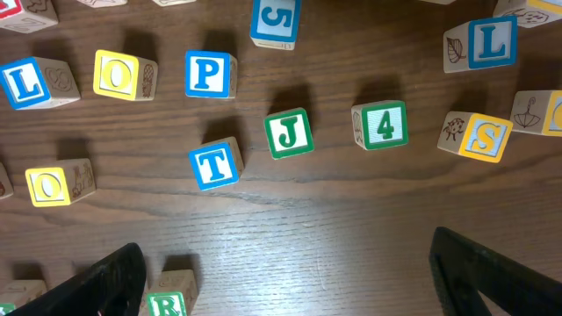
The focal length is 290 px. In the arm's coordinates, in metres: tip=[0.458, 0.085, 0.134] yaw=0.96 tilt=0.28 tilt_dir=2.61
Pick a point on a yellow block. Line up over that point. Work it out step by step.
Yellow block: at (488, 128)
Going straight down, the gripper lands at: (283, 174)
Error right in the image ≈ 0.139 m
Error up in the image ≈ 0.040 m
Image right, in the arm's axes = (cos(yaw), sin(yaw)) = (cos(0.96), sin(0.96)) = (0.574, 0.819)
Image up, in the arm's axes = (-sin(yaw), cos(yaw)) = (-0.819, 0.574)
Move = error right × image right + error up × image up = 0.139 × (0.574, 0.819) + 0.040 × (-0.819, 0.574) = (0.047, 0.137) m
Goal = tip + move = (0.458, 0.085) + (0.047, 0.137) = (0.505, 0.222) m
Distance to move = √(0.047² + 0.137²) = 0.145 m
Lined up to begin with (within 0.02 m)? 0.145 ≥ 0.02, so no
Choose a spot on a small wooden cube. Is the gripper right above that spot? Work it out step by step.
Small wooden cube: at (61, 183)
Going straight down, the gripper lands at: (283, 174)
Error right in the image ≈ -0.164 m
Error up in the image ≈ -0.003 m
Image right, in the arm's axes = (cos(yaw), sin(yaw)) = (cos(0.96), sin(0.96)) = (0.574, 0.819)
Image up, in the arm's axes = (-sin(yaw), cos(yaw)) = (-0.819, 0.574)
Move = error right × image right + error up × image up = -0.164 × (0.574, 0.819) + (-0.003) × (-0.819, 0.574) = (-0.092, -0.136) m
Goal = tip + move = (0.458, 0.085) + (-0.092, -0.136) = (0.366, -0.051) m
Distance to move = √((-0.092)² + (-0.136)²) = 0.164 m
Lined up (within 0.02 m)? 0.164 ≥ 0.02, so no
